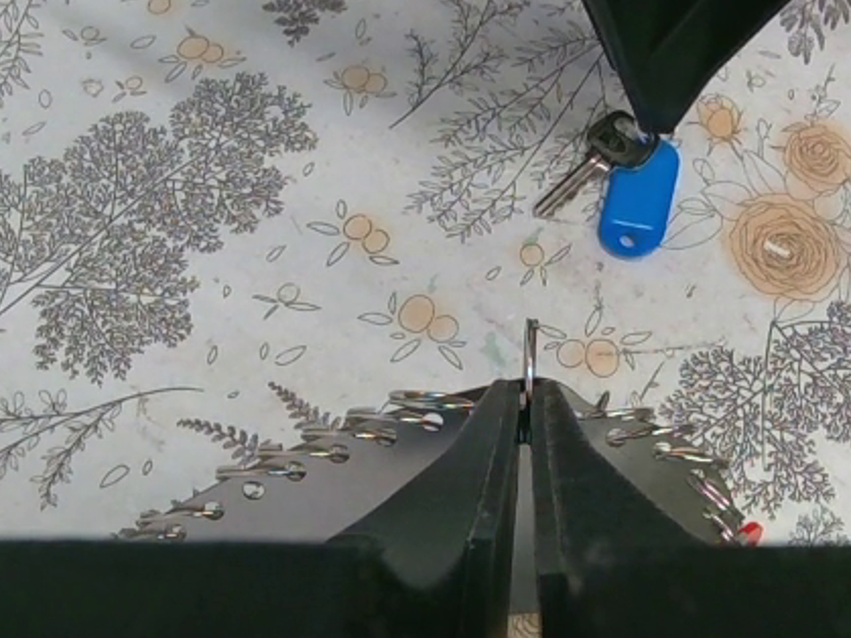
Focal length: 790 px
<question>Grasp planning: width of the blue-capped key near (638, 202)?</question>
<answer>about 22 millimetres</answer>
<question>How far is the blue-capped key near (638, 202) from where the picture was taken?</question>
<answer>about 270 millimetres</answer>
